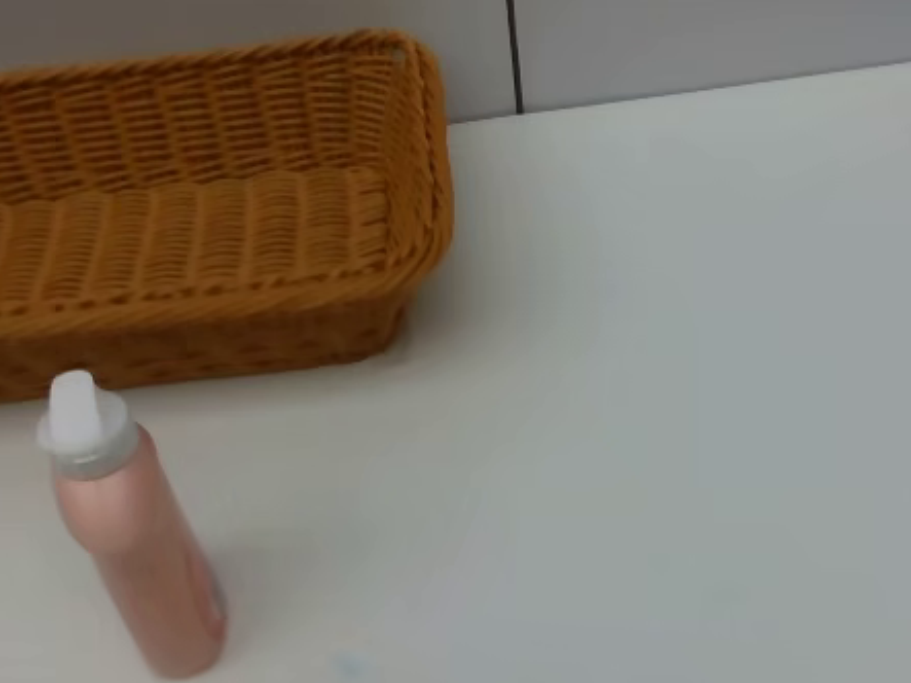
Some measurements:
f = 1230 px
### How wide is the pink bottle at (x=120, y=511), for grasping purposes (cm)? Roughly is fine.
approximately 3 cm

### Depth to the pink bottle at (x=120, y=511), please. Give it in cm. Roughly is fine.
approximately 38 cm

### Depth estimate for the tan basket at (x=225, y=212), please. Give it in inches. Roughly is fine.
approximately 24 in

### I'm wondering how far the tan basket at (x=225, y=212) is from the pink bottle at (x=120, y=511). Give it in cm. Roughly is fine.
approximately 28 cm

